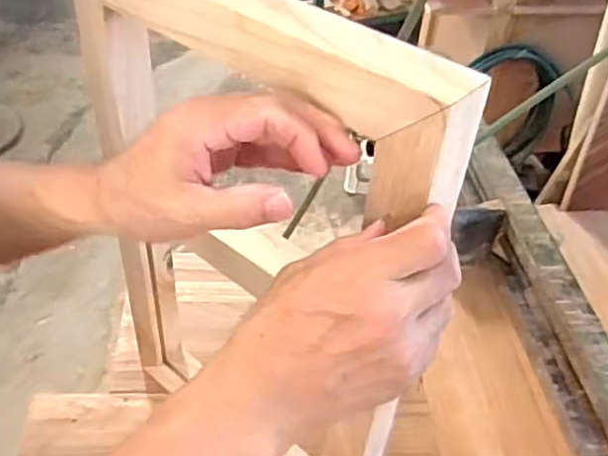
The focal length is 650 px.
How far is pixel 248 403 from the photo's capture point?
31.7 cm

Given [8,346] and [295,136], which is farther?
[8,346]

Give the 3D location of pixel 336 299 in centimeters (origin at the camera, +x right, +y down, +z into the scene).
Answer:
(1.5, 3.6, 32.4)

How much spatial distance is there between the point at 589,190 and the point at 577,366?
1.417ft

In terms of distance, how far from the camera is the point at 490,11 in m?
1.779

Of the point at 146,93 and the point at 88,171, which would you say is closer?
the point at 88,171

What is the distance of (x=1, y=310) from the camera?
1.893 metres

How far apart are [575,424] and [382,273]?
61.0cm

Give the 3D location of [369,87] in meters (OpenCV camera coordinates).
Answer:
(0.036, -0.078, 0.374)

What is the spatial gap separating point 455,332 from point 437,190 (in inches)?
23.66

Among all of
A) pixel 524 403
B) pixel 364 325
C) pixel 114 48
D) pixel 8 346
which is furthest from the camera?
pixel 8 346

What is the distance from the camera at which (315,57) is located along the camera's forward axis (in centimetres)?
39.0

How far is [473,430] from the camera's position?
82.1 centimetres

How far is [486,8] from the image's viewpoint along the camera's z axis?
1.796 meters

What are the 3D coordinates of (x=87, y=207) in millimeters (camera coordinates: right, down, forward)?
(-130, -12, 384)

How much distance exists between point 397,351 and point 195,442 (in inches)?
4.23

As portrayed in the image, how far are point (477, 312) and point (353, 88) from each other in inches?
26.06

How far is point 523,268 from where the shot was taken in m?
0.919

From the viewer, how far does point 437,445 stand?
80.4cm

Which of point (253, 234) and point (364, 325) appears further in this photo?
point (253, 234)

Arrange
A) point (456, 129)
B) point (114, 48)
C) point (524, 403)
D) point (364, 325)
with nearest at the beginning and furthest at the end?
point (364, 325) < point (456, 129) < point (114, 48) < point (524, 403)

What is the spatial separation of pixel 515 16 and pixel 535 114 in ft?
1.279

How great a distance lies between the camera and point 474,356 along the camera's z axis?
35.90 inches
